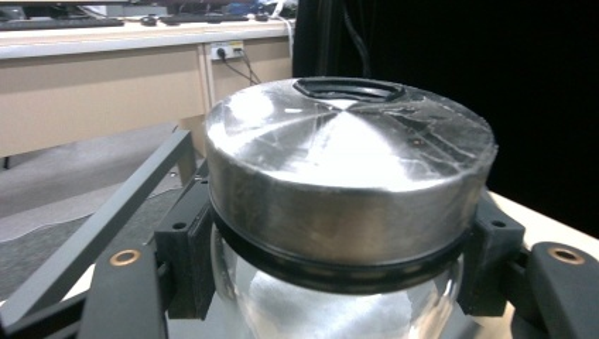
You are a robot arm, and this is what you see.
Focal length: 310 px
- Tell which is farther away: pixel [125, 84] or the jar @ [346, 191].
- pixel [125, 84]
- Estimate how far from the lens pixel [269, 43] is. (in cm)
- ~162.4 cm
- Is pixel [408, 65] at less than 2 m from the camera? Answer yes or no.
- yes
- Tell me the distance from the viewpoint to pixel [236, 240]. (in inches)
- ~2.5 in
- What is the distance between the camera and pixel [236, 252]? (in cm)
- ~6.4 cm
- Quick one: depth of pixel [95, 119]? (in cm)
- ~131.2 cm
